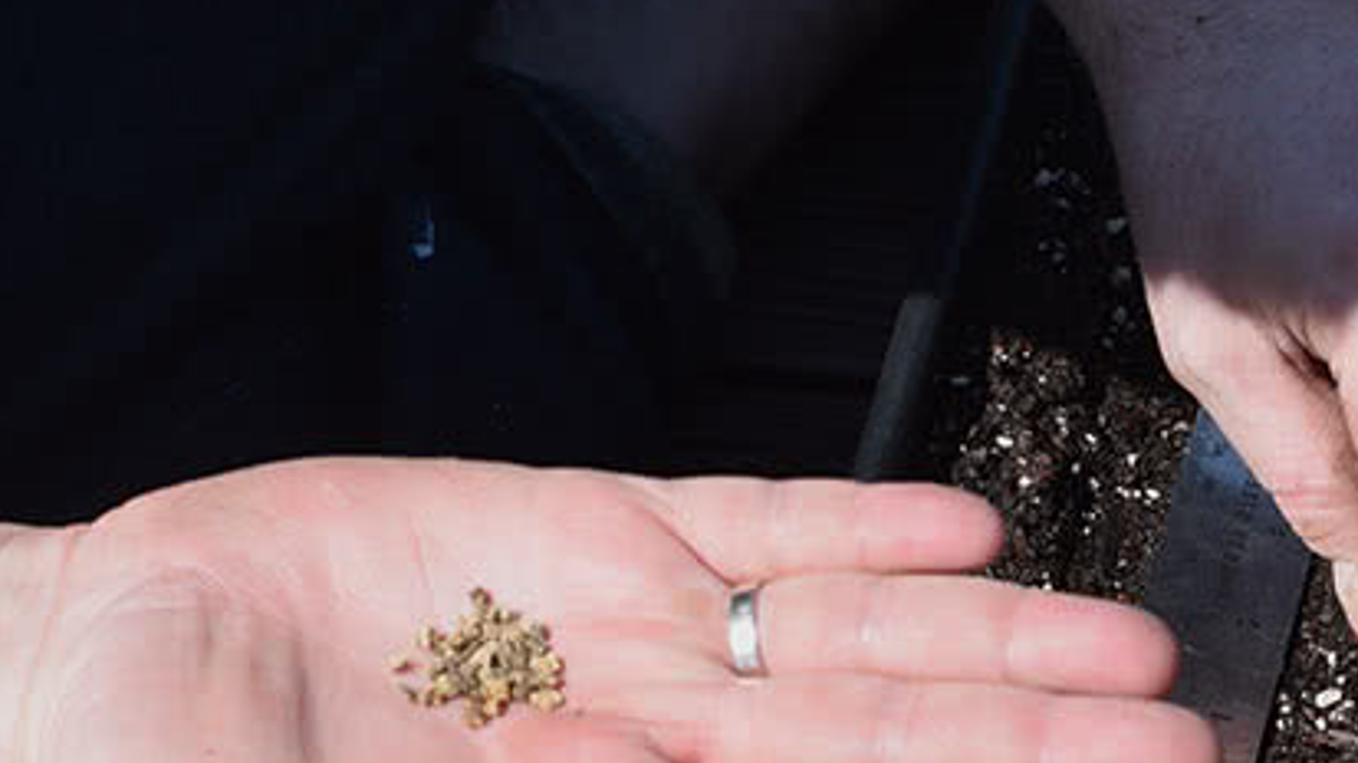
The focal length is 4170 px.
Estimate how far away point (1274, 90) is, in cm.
81.3
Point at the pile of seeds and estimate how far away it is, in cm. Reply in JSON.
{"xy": [485, 662], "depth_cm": 77.6}
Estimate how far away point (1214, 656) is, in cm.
89.1
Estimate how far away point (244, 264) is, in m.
0.923
